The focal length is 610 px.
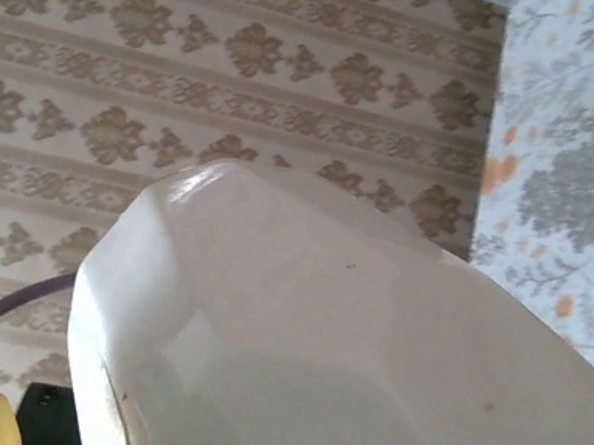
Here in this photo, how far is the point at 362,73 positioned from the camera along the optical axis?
759 millimetres

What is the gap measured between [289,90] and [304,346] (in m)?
0.684

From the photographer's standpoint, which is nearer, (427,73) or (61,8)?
(61,8)

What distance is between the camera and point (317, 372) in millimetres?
75

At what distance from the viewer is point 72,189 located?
2.241ft

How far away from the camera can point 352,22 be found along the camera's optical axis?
2.483 feet

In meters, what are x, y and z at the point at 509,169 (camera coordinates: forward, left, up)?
(0.654, -0.232, 0.058)

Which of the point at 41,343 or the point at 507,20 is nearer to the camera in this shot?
the point at 41,343

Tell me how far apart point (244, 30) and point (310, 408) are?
2.317ft

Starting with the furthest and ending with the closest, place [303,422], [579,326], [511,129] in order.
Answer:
[511,129] > [579,326] > [303,422]

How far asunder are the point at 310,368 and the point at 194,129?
662 millimetres

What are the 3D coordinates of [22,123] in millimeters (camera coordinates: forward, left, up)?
(672, 305, 111)

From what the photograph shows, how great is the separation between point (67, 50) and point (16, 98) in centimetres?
7.8

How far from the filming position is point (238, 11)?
2.381 feet

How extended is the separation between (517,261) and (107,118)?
474 mm

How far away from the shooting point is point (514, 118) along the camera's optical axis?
0.663 meters

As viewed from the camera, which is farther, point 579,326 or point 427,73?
point 427,73

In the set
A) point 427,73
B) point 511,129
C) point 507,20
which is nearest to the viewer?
point 511,129

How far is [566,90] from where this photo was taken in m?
0.578

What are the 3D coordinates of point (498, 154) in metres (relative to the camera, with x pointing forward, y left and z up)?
(0.683, -0.231, 0.078)

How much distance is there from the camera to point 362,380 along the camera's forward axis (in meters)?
0.072

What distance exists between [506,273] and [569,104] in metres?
0.181

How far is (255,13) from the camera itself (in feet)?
2.395
